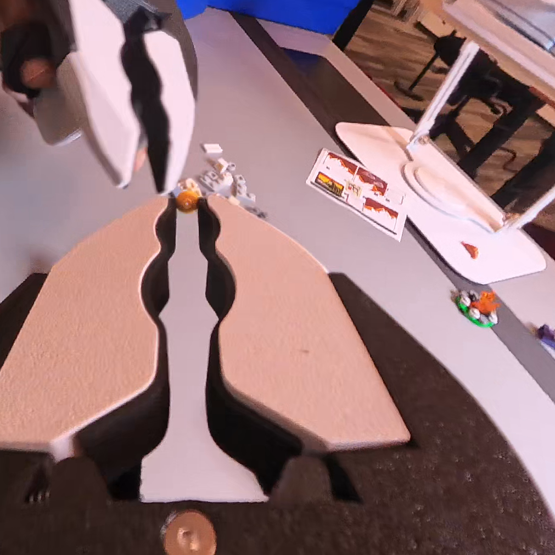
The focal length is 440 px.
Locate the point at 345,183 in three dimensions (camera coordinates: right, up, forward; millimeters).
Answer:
(59, 93, 441)

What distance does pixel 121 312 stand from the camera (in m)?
0.08

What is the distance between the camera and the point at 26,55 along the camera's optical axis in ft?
0.58

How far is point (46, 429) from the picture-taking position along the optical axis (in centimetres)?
6.2

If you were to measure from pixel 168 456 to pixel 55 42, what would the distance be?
18.6 centimetres

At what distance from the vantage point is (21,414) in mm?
63

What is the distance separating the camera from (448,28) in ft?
16.15

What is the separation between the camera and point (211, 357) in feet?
0.26

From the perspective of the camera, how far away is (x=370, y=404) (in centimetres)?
7.5

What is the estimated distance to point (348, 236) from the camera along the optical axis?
0.39m

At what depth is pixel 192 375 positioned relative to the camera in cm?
23.4

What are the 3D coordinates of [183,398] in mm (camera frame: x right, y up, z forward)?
(-50, -60, 224)

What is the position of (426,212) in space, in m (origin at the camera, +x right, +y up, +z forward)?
(0.140, 0.068, 0.474)
